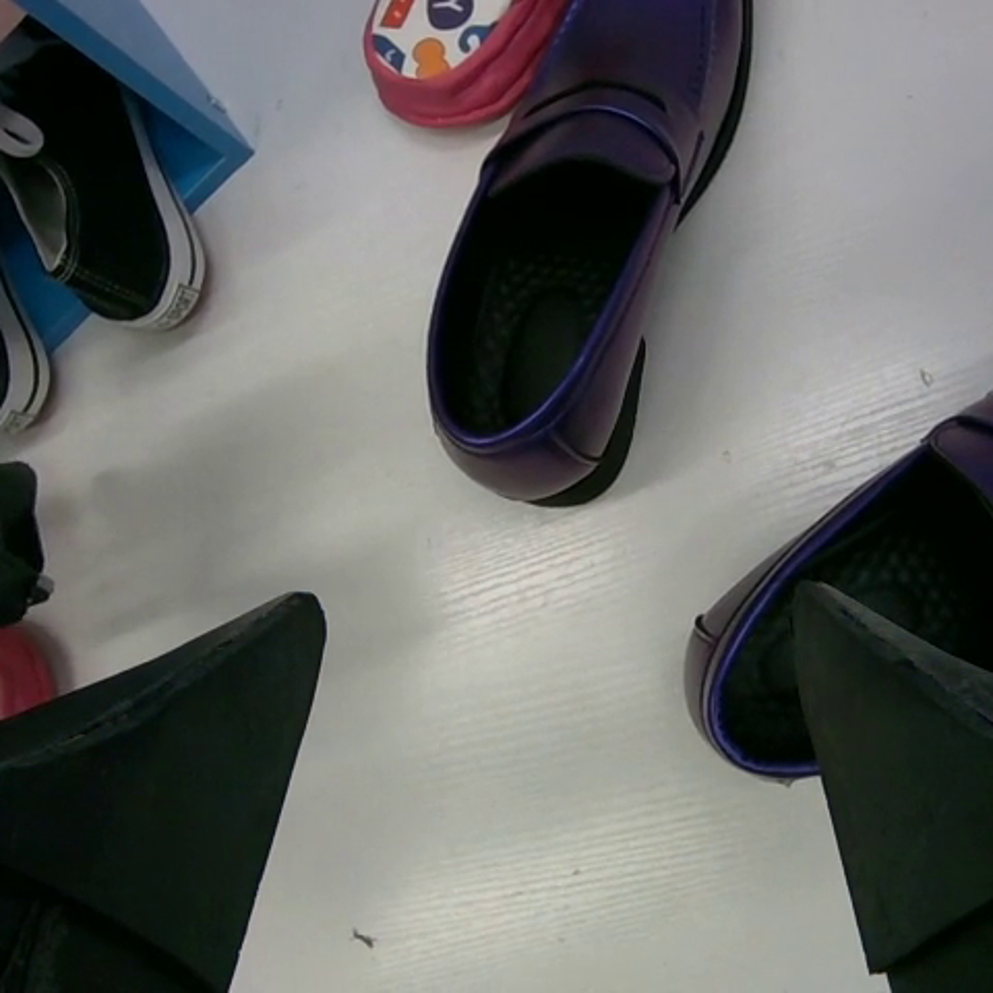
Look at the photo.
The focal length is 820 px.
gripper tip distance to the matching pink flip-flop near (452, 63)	32.6 cm
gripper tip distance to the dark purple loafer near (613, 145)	20.7 cm
